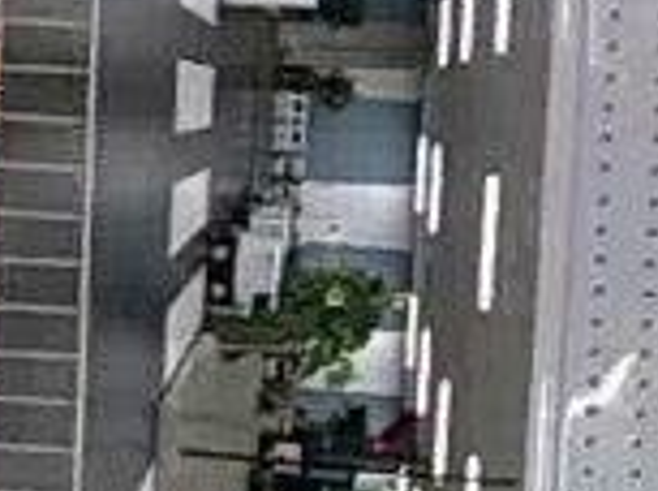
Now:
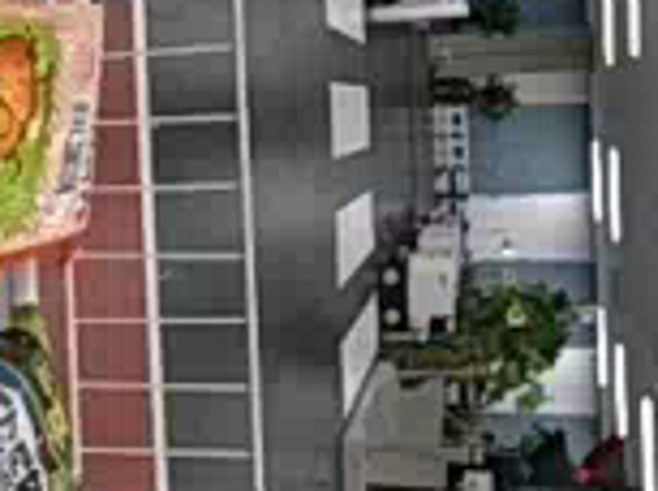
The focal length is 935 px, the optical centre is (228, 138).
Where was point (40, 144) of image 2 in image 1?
out of view
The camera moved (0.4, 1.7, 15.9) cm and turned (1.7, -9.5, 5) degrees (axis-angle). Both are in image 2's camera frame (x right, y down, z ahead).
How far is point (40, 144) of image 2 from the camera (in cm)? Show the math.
Same point in image 1: out of view, so can't triangulate
Depth ≈ 29.1 cm
